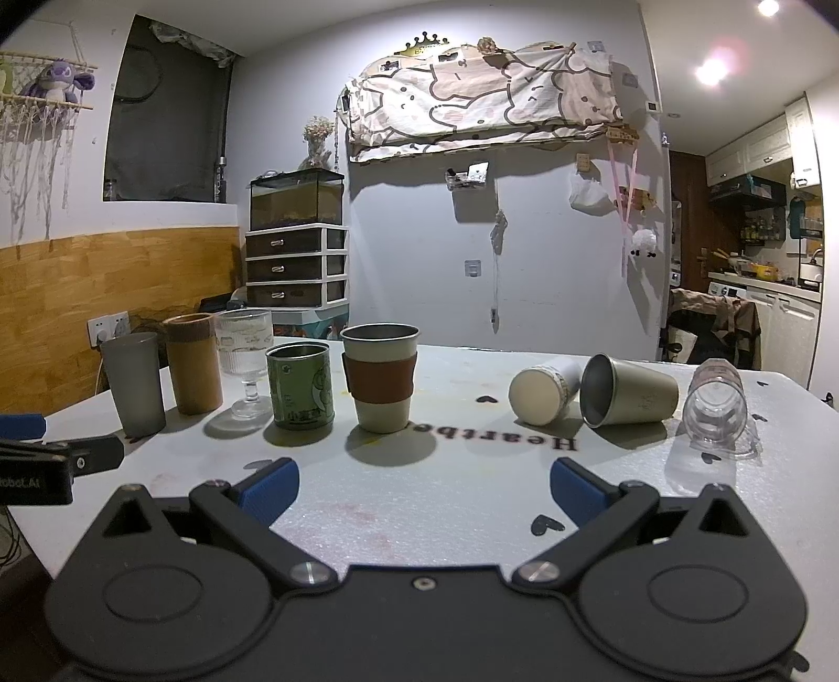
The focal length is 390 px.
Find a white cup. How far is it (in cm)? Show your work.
Pixel: (540, 394)
Endpoints: (538, 366), (556, 417)
Size in the image = √((556 − 538)² + (417 − 366)²) = 54 px
Physical size ≈ 5.8 cm
Depth = focal length × physical size / size in the image = 390 × 5.8 / 54 = 41.9 cm
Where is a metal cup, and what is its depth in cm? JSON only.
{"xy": [298, 368], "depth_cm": 38.7}
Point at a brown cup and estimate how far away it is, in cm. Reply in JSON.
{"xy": [190, 334], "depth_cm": 40.6}
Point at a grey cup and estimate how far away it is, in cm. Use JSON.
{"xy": [132, 365], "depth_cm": 33.8}
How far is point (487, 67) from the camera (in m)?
1.03
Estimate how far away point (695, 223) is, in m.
2.59
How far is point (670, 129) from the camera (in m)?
2.04
